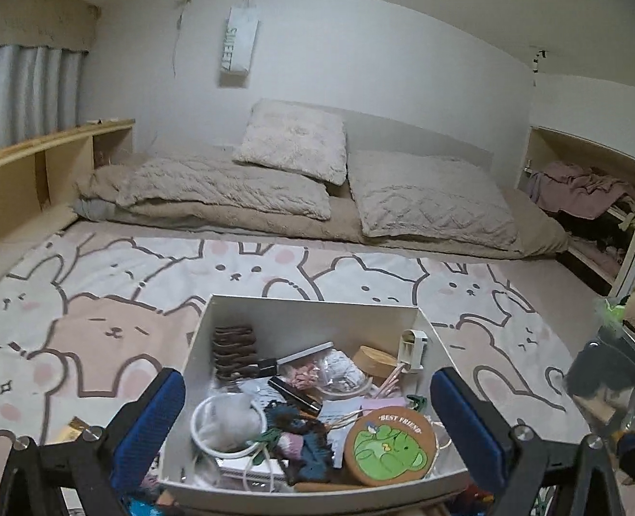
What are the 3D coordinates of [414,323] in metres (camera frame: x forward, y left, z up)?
(0.429, -0.149, -0.098)

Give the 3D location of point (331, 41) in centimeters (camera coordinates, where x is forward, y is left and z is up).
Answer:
(99.0, -6.8, 91.0)

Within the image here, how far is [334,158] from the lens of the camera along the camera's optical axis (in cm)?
100.0

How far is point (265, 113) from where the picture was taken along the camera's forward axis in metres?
1.00

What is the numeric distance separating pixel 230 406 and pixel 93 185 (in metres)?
0.90

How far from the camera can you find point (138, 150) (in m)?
1.10

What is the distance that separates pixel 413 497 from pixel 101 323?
549 mm

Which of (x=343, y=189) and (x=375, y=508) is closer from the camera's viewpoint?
(x=375, y=508)

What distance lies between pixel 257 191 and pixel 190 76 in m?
0.68

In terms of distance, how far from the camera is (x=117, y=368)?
1.169 ft

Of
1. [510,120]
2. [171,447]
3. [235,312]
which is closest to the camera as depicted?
[171,447]

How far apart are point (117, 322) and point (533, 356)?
0.86m

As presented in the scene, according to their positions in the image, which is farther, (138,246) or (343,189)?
(343,189)

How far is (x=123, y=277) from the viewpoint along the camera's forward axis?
0.56 metres

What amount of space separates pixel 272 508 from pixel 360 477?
0.309 ft

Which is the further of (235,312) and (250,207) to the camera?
(250,207)

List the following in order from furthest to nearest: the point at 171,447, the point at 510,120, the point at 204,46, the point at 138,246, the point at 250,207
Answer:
the point at 510,120 > the point at 204,46 > the point at 250,207 > the point at 138,246 > the point at 171,447

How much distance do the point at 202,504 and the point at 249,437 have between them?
88mm

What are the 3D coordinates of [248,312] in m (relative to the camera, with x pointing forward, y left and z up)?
(0.393, 0.095, -0.074)

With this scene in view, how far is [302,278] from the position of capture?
673 mm

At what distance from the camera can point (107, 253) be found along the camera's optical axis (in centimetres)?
61.3

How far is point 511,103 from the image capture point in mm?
1152

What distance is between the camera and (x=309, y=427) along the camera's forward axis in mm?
283
